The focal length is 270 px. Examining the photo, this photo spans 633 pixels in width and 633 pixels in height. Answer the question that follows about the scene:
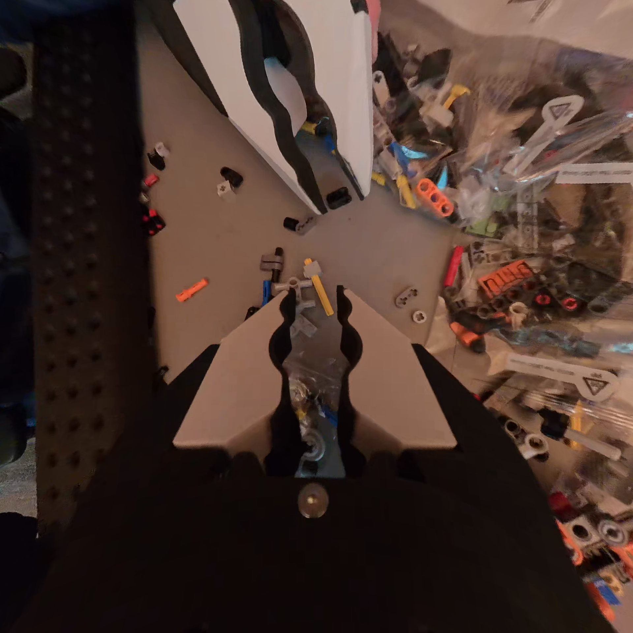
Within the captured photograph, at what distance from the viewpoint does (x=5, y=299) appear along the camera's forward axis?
250 millimetres

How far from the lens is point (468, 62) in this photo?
0.156 metres

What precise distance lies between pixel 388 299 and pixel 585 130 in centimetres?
10.9

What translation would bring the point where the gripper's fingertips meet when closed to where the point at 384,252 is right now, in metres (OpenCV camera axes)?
(0.042, -0.025, 0.015)

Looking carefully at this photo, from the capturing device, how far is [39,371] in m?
0.194

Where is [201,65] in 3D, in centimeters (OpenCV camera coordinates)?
(-5.2, -11.4, 12.0)

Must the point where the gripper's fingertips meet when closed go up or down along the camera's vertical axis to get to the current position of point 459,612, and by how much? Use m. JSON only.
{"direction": "down", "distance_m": 0.057}

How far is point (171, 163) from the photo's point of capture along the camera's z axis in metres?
0.214

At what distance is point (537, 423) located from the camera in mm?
137

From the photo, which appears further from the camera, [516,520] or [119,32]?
[119,32]

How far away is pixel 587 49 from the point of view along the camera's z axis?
11.7cm

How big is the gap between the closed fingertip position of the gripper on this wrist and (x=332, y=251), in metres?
0.037

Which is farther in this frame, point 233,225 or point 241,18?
point 233,225

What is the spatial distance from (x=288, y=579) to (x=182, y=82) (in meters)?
0.315

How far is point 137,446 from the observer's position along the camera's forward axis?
62 millimetres

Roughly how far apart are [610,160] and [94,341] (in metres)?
0.303

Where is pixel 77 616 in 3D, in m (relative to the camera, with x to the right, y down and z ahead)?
(-0.033, 0.042, 0.037)

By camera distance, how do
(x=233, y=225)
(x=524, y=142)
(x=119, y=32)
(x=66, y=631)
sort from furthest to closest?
(x=119, y=32), (x=233, y=225), (x=524, y=142), (x=66, y=631)

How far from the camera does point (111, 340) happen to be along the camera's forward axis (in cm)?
17.8

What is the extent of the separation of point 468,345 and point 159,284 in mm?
215

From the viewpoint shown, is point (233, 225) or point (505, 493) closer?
point (505, 493)

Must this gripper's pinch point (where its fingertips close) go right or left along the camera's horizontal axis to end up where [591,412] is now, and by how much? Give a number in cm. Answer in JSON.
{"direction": "right", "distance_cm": 11.6}

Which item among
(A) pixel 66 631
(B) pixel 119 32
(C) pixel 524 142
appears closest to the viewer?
(A) pixel 66 631

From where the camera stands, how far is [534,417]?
137 millimetres

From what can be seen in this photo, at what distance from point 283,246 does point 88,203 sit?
0.488ft

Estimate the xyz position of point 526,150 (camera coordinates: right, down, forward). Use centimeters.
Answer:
(10.1, -8.0, 12.8)

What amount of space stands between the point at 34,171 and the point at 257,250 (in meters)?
0.203
